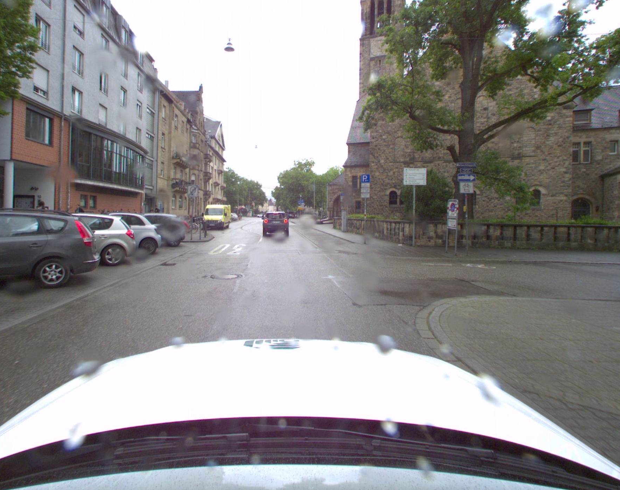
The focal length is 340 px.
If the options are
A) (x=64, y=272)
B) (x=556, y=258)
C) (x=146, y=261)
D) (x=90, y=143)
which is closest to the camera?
(x=64, y=272)

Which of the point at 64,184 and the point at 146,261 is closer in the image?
the point at 146,261

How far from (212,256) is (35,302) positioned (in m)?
6.43

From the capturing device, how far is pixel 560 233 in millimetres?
17006

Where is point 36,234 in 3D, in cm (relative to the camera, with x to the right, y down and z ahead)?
(-643, -21, 719)

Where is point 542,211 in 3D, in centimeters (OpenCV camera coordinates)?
(1929, -299, 3136)

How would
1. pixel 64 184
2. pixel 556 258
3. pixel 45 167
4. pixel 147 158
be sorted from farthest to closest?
pixel 147 158 > pixel 64 184 > pixel 45 167 > pixel 556 258

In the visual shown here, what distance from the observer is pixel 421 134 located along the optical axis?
21.2 m

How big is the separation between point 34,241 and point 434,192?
30.1m

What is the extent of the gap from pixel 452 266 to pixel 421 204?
71.4ft

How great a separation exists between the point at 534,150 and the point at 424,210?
10335 mm

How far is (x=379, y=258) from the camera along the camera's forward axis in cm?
1227

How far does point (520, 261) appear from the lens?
13334mm

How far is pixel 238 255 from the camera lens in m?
12.6

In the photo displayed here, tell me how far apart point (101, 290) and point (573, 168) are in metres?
38.1

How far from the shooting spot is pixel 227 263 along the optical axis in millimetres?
10537

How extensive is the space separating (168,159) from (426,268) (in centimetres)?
3918

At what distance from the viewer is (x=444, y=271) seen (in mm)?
9828

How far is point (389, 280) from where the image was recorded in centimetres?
797

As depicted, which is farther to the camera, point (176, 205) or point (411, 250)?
point (176, 205)

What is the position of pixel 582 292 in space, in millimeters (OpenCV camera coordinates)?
(5524, 914, 7947)

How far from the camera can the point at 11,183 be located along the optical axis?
15.8 meters

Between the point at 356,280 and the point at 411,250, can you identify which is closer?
the point at 356,280
